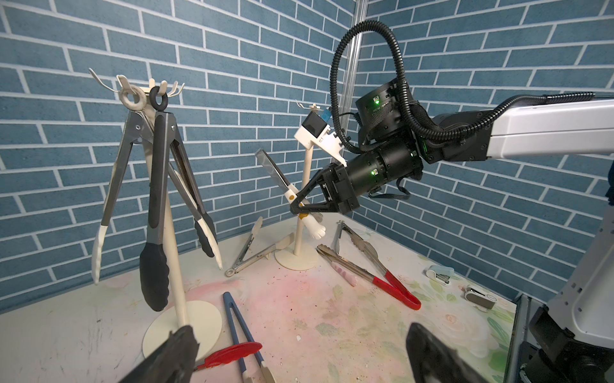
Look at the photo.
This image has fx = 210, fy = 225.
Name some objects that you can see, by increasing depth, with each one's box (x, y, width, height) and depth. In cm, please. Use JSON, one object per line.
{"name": "red tongs", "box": [194, 342, 68, 29], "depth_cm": 37.6}
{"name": "white utensil stand", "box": [90, 69, 132, 291], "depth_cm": 45.2}
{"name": "metal tongs", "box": [223, 292, 53, 91], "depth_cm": 48.8}
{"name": "metal tongs", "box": [329, 220, 92, 90], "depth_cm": 54.3}
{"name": "metal tongs", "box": [317, 244, 104, 66], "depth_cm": 54.5}
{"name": "metal tongs", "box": [225, 217, 70, 60], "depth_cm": 58.9}
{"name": "light blue stapler", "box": [426, 265, 28, 21], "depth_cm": 65.3}
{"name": "white utensil stand", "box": [275, 104, 44, 167], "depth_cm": 65.6}

